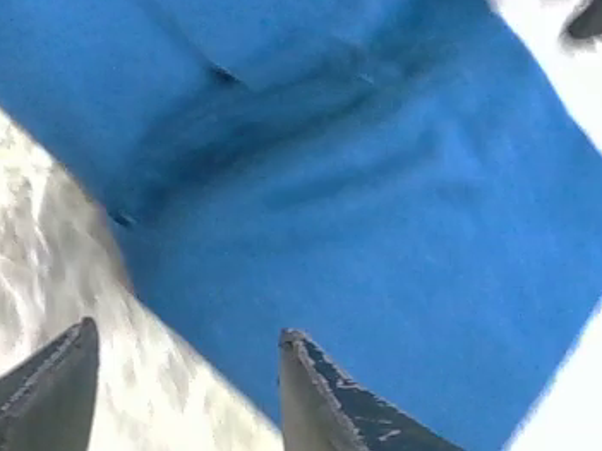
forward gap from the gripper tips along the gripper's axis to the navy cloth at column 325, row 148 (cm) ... 12.7
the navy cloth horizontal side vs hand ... right
